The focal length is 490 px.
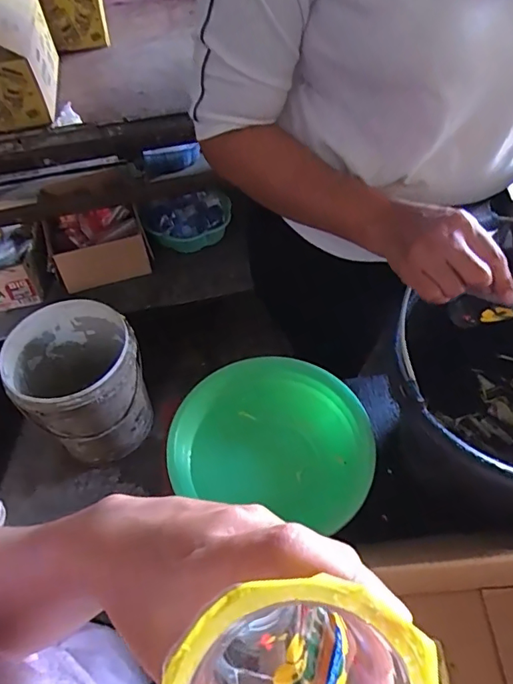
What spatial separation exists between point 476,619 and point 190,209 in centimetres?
118.4

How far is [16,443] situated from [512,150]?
55.67 inches

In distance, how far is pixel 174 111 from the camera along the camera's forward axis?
104.2 centimetres

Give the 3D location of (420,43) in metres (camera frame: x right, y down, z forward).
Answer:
(0.147, -0.267, 0.443)

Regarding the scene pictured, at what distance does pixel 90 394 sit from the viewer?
1105 millimetres

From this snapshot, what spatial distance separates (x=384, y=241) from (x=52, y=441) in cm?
126.7

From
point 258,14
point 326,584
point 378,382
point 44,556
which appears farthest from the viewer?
point 378,382

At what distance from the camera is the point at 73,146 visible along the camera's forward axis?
99.3 centimetres

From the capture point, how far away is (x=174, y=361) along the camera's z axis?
1.451 meters

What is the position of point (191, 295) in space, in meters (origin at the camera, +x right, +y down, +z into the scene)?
(-0.185, -0.132, 1.407)

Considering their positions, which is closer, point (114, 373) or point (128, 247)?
point (114, 373)

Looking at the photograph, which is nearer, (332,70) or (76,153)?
(332,70)

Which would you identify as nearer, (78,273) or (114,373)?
(114,373)

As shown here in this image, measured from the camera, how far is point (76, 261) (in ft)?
4.237

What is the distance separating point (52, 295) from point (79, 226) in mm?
203

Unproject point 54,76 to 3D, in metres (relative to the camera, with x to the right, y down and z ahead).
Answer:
(-0.466, -0.611, 1.139)

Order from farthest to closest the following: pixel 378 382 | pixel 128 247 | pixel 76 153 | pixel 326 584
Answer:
1. pixel 128 247
2. pixel 76 153
3. pixel 378 382
4. pixel 326 584

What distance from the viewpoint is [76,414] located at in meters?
1.135

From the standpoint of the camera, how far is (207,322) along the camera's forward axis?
142.6 centimetres

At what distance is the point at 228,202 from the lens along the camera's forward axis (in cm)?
145.7

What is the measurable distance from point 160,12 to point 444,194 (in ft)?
5.393

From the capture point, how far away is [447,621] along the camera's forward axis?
518 millimetres

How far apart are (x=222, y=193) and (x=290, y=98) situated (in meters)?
0.900
